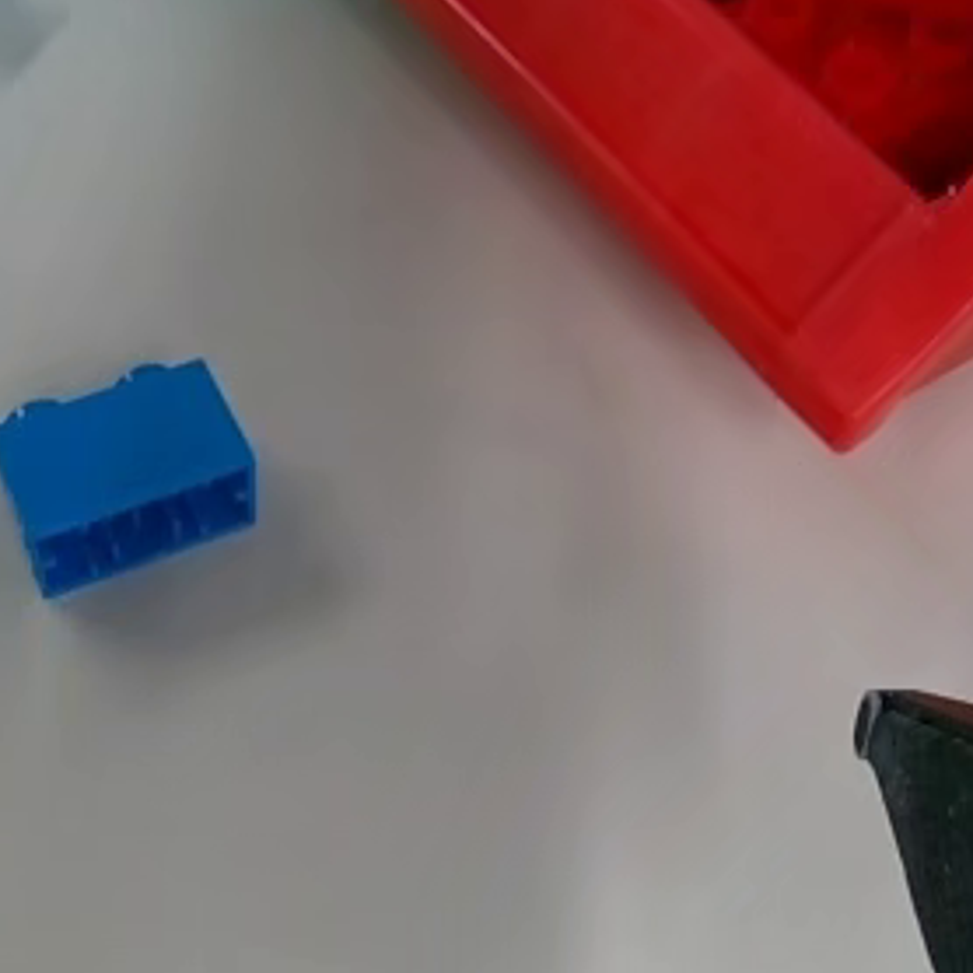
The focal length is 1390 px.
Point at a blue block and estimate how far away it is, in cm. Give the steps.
Position in the image: (134, 474)
Edges: (15, 511), (239, 429)
Apparent size = sqrt((239 - 15)**2 + (511 - 429)**2) = 239 px
Physical size ~ 3.2 cm
Distance from the camera = focal length * physical size / apparent size = 1390 * 3.2 / 239 = 18.6 cm
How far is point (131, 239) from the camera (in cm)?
23.2
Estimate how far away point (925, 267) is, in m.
0.166
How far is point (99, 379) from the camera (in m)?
0.218
